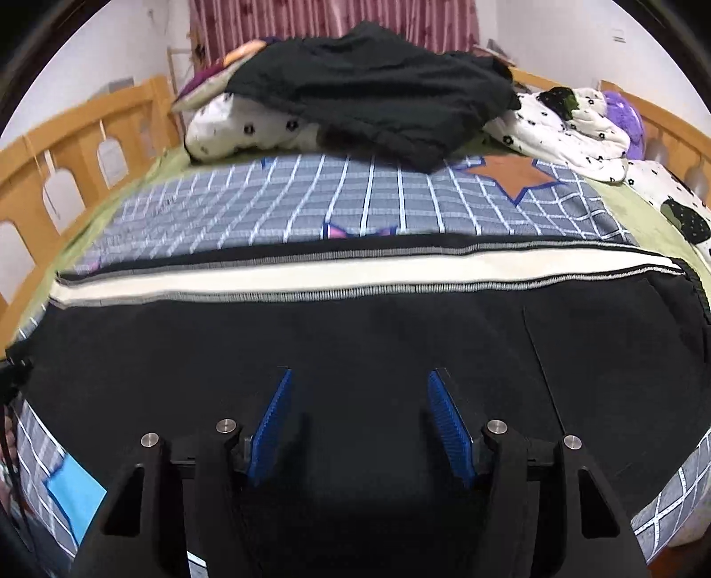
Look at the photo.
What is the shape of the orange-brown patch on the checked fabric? The orange-brown patch is shaped like a star.
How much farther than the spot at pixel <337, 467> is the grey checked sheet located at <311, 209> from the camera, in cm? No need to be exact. 19 centimeters, approximately.
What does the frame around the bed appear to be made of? The bed frame appears to be made of wood.
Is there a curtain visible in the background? Yes, there is.
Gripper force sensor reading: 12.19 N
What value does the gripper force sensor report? 12.19 N
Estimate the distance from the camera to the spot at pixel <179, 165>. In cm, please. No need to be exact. Roughly 64 centimeters.
